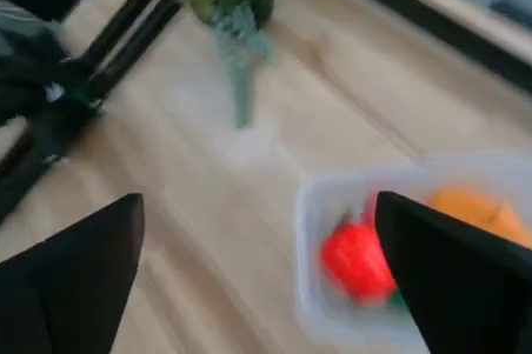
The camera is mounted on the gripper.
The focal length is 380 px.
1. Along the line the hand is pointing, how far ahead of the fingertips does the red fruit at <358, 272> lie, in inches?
5.4
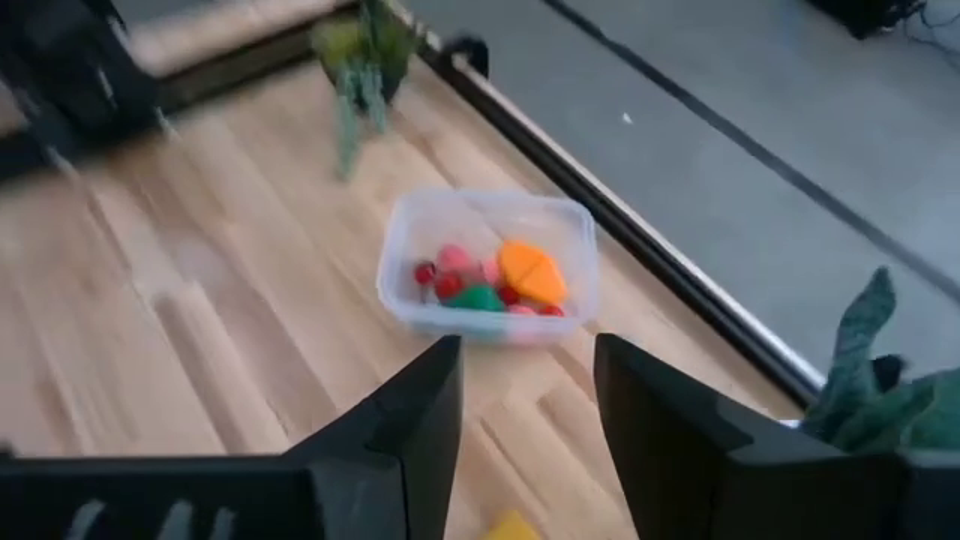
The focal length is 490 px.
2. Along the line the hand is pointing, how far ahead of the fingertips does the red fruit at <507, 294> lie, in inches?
12.6
